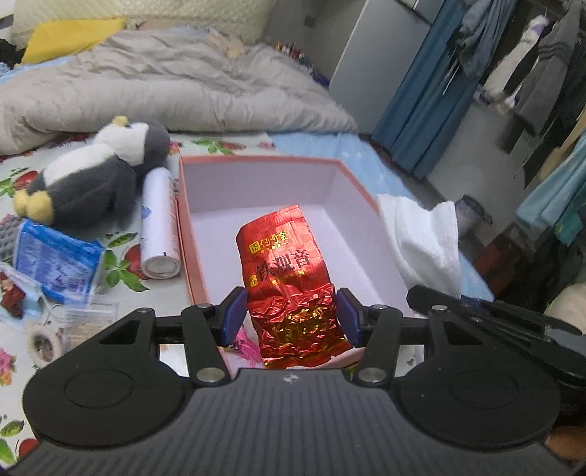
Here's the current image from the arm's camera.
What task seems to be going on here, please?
Putting a packet into a box, or taking it out
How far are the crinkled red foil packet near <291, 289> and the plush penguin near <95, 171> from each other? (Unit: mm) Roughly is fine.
349
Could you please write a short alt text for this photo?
A black gripper holds a shiny packet over an open box on a bed.
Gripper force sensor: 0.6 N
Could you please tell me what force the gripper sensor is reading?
0.6 N
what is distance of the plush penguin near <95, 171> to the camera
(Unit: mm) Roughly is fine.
318
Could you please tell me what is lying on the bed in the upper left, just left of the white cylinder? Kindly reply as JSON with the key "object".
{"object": "plush toy"}
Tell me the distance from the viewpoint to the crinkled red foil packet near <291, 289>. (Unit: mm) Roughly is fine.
156
